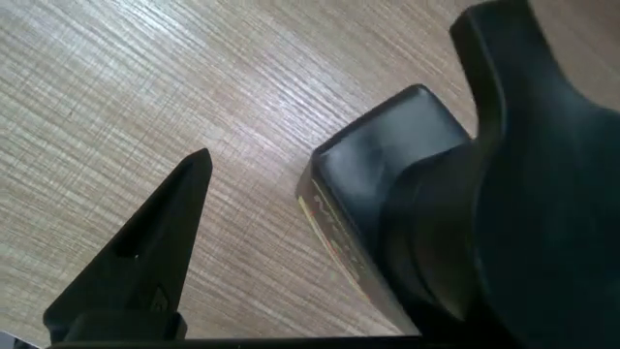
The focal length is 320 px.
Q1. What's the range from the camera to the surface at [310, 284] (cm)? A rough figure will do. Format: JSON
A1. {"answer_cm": 18}

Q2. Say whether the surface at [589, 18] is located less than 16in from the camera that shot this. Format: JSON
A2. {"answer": true}

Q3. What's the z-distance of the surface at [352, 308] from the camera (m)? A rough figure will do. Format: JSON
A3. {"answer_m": 0.18}

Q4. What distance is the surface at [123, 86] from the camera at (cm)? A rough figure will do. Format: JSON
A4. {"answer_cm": 15}

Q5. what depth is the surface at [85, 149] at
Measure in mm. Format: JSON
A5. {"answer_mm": 152}

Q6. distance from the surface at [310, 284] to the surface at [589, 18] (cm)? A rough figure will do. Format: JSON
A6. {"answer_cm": 25}

